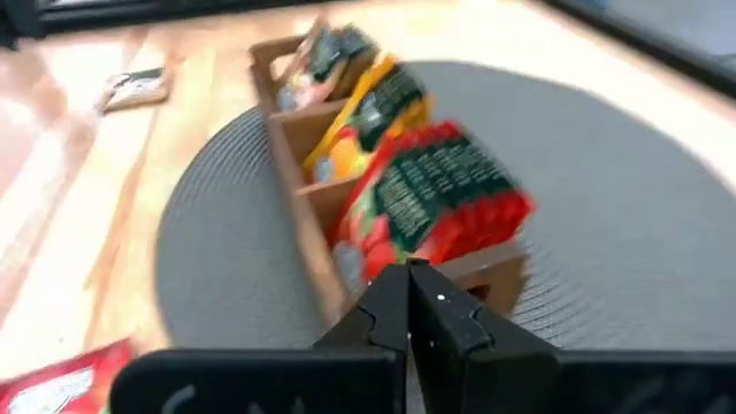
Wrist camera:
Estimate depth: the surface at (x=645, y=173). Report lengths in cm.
About 25.6 cm from the camera.
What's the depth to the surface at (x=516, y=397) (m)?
Depth: 0.044 m.
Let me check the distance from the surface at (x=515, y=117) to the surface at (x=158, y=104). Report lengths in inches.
Around 13.0 in.
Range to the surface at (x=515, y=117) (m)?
The surface at (x=515, y=117) sits about 0.313 m away.
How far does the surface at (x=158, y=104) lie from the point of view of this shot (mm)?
I'd estimate 361 mm.
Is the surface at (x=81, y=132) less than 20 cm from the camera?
Nope
